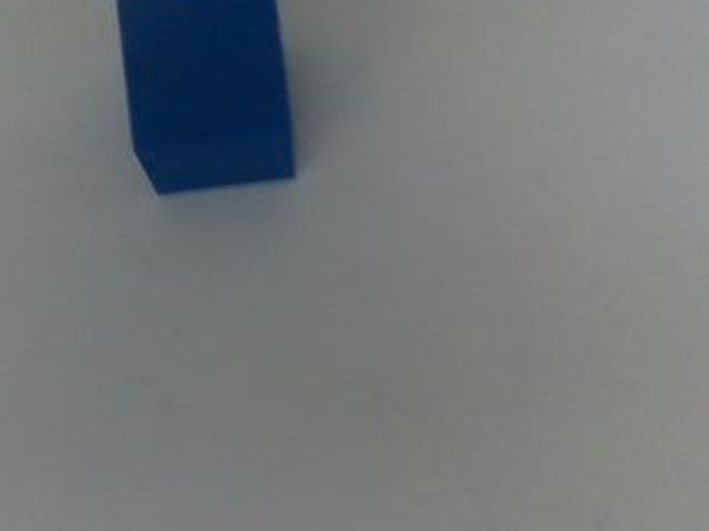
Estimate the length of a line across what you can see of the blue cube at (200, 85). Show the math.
Actual size ≈ 4.8 cm
Endpoints: (129, 95), (285, 75)
Size in the image = √((285 - 129)² + (95 - 75)²) = 157 px
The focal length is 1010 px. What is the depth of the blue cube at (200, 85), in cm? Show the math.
Depth = focal length × actual size / size in the image = 1010 × 4.8 / 157 = 30.9 cm
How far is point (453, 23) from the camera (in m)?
0.36
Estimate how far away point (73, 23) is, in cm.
37.3
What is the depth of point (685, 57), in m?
0.35
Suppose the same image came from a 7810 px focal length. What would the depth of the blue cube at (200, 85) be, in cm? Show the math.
Depth = focal length × actual size / size in the image = 7810 × 4.8 / 157 = 238.8 cm
